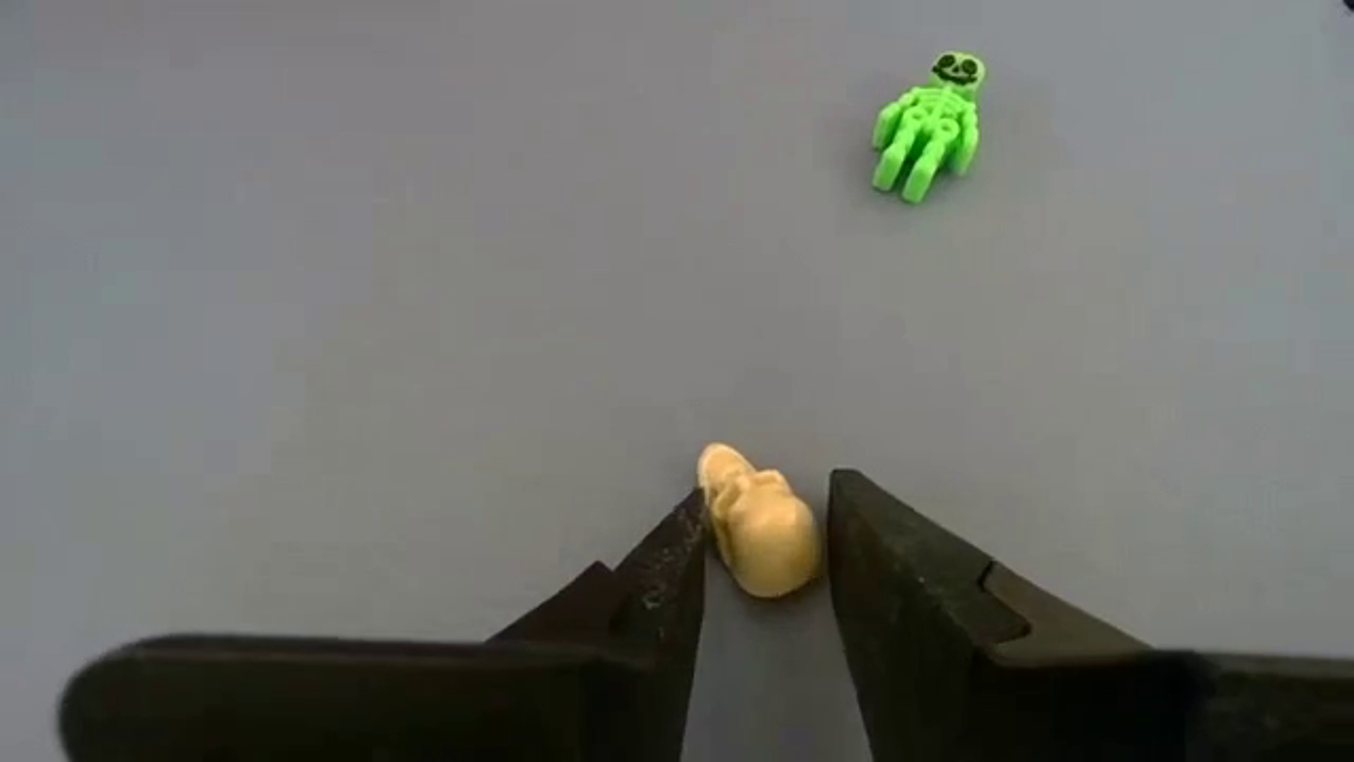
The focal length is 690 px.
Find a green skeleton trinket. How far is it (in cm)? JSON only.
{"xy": [929, 128], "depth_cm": 13.3}
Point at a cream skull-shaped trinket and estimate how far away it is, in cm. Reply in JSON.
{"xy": [760, 532], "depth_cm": 9.6}
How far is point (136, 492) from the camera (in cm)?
11.4
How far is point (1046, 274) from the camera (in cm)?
12.9
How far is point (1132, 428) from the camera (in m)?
0.115
